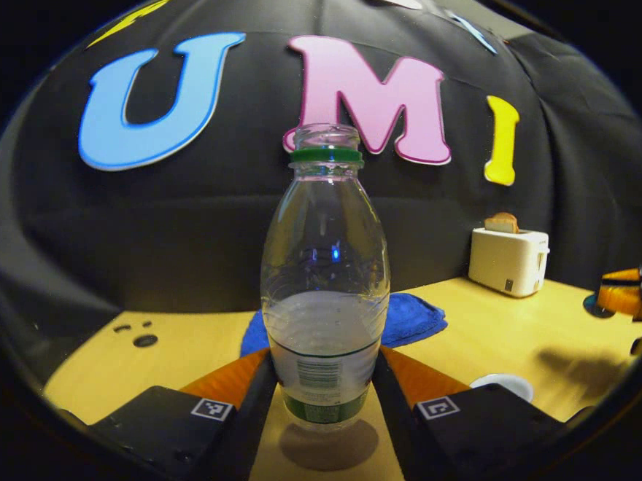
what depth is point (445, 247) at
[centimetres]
50.9 cm

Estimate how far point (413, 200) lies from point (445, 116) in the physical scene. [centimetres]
24.5 cm

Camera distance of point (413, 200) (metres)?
0.436 m

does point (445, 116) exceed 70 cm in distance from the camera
no

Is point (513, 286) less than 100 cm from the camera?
yes

